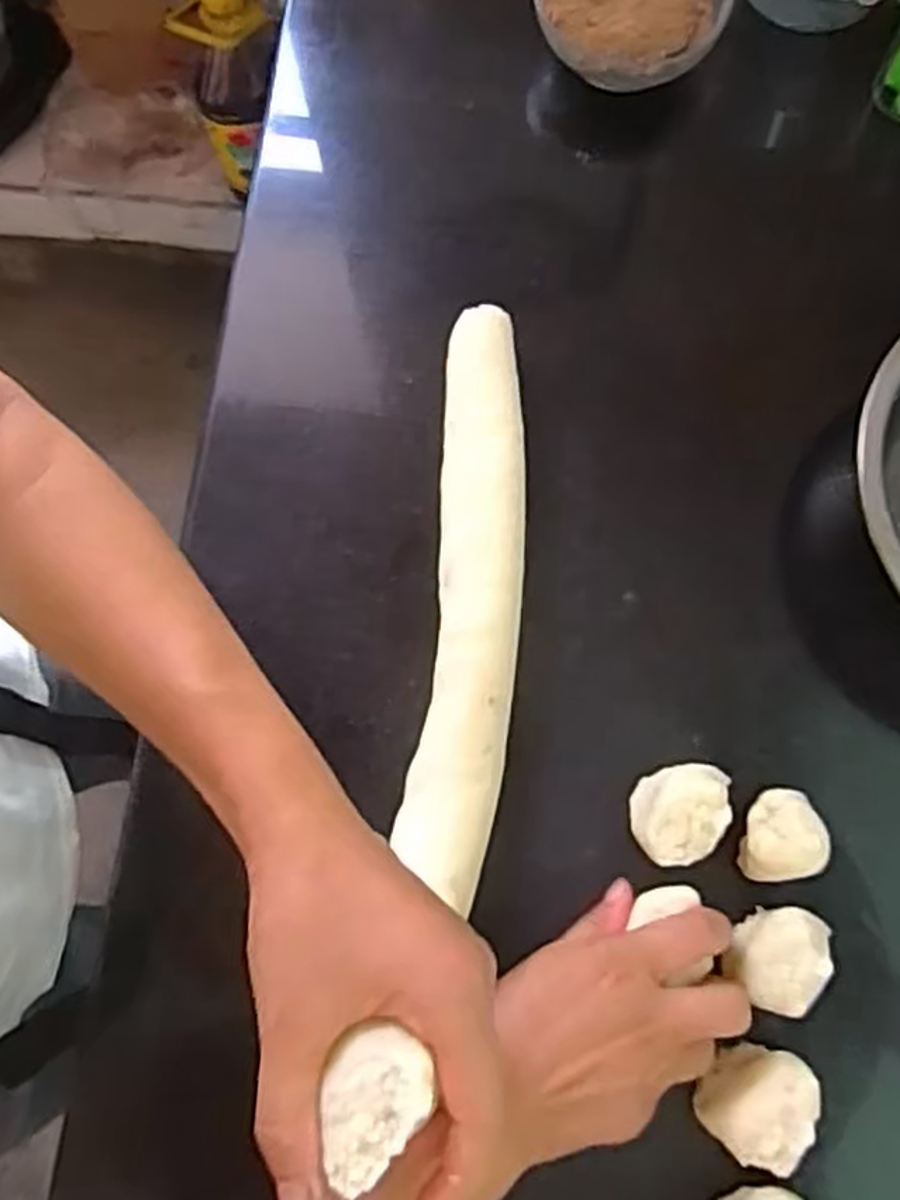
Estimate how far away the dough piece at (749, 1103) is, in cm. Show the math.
Opposite edges: (705, 1073), (813, 1145)
True size ≈ 5.9 cm
Size in the image = √((813 − 705)² + (1145 − 1073)²) = 130 px
Focal length ≈ 940 px
Depth = focal length × true size ÷ size in the image = 940 × 5.9 ÷ 130 = 42.7 cm
